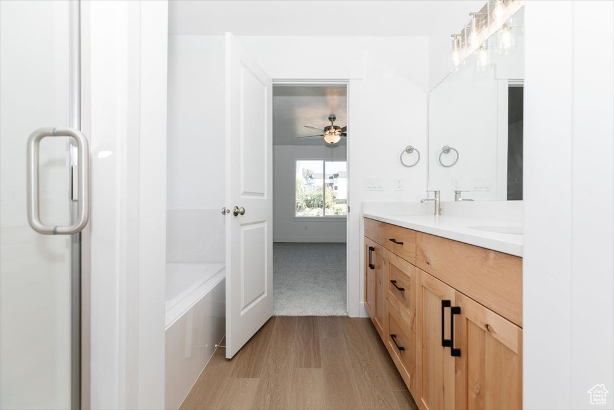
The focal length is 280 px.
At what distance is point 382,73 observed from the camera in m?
2.35

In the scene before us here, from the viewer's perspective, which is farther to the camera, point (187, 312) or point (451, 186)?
point (451, 186)

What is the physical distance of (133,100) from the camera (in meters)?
0.75

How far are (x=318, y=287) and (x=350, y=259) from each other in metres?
0.85

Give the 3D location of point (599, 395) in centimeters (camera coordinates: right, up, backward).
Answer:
(38, -25, -37)

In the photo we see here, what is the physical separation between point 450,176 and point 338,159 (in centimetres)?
488

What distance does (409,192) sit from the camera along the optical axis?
7.73ft

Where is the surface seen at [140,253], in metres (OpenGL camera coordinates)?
(-0.46, -0.13, -0.78)

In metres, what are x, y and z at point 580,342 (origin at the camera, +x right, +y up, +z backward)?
(0.37, -0.19, -0.39)

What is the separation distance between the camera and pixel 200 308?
152 centimetres

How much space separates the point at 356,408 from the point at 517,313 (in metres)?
0.95

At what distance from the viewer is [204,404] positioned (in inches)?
49.6

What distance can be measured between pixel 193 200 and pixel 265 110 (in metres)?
0.95

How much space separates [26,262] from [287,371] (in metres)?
1.26

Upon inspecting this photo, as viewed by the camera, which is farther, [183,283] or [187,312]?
[183,283]

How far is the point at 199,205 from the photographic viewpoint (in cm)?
235

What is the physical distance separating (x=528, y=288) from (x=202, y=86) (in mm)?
2523

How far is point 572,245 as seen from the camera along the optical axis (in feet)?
1.30

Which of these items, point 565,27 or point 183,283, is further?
point 183,283

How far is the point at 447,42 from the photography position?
2.01m

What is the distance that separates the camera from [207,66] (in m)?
2.37

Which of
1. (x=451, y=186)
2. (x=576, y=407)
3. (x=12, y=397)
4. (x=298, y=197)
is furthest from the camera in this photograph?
(x=298, y=197)

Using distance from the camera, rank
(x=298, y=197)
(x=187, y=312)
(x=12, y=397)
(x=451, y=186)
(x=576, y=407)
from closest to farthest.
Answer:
1. (x=576, y=407)
2. (x=12, y=397)
3. (x=187, y=312)
4. (x=451, y=186)
5. (x=298, y=197)
